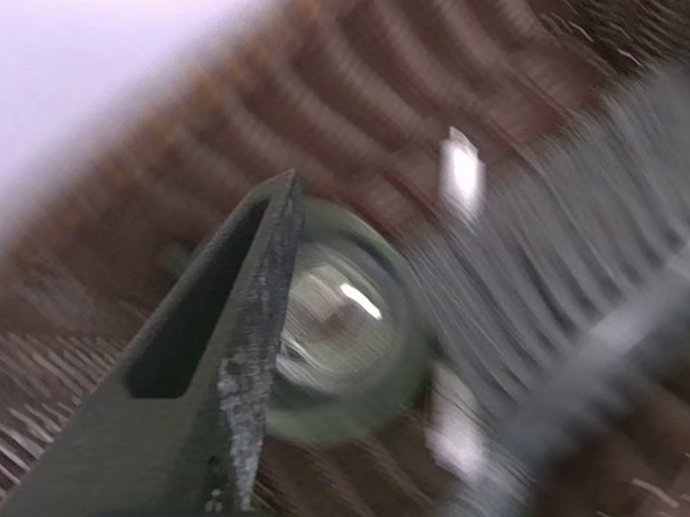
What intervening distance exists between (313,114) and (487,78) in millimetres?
81

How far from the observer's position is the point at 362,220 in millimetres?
282

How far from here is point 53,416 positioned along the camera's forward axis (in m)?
0.258

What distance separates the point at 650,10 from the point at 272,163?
150 millimetres

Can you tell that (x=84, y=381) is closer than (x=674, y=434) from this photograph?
No

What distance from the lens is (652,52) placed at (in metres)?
0.221

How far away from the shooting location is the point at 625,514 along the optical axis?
0.553ft

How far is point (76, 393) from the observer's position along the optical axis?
0.887 ft

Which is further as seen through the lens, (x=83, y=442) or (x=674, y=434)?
(x=674, y=434)

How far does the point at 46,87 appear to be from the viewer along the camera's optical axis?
206 millimetres

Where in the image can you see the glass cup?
(342, 339)

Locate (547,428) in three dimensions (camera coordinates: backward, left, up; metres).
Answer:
(-0.215, -0.068, -0.057)

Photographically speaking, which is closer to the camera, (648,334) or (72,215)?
(648,334)

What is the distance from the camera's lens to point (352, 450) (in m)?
0.269

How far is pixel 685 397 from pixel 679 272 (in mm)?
44

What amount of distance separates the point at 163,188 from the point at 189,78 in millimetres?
48

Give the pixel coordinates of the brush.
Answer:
(587, 255)

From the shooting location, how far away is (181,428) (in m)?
0.079

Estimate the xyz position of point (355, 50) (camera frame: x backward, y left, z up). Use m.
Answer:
(-0.235, -0.004, 0.074)
